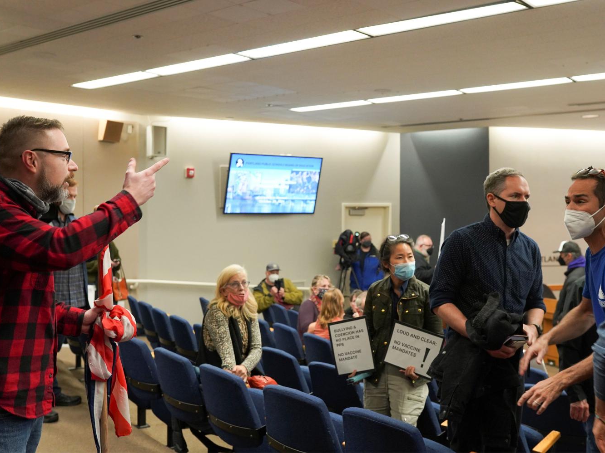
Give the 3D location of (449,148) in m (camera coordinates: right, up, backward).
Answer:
(2.86, 1.51, -11.53)

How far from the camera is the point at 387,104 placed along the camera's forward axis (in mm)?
8688

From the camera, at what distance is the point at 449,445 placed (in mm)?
2883

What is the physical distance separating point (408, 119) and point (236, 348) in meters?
6.83

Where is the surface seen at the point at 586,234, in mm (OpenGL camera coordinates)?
(1274, -35, -2647)

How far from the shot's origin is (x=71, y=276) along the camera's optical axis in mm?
5115

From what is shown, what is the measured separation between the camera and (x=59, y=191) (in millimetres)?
1831

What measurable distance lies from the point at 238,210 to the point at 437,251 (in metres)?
4.02

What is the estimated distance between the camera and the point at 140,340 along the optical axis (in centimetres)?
453

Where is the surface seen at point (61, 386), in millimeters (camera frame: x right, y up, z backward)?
(-2615, -1733, -6503)

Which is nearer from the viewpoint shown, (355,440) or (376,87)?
(355,440)

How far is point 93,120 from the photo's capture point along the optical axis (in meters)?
9.54

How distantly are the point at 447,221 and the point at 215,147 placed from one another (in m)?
4.61

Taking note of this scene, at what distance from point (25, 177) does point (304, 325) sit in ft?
17.0

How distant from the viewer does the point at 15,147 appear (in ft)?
5.82

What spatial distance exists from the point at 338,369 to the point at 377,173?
29.8ft

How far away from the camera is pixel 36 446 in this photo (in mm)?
1894

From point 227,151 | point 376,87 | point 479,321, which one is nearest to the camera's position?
point 479,321

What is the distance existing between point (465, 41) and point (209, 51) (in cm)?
231

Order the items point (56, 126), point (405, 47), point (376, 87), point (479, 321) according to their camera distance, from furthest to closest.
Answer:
point (376, 87) → point (405, 47) → point (479, 321) → point (56, 126)

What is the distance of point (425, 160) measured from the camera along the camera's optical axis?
12.0 m

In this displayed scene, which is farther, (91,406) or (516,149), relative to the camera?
(516,149)

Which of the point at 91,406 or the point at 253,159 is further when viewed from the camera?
the point at 253,159
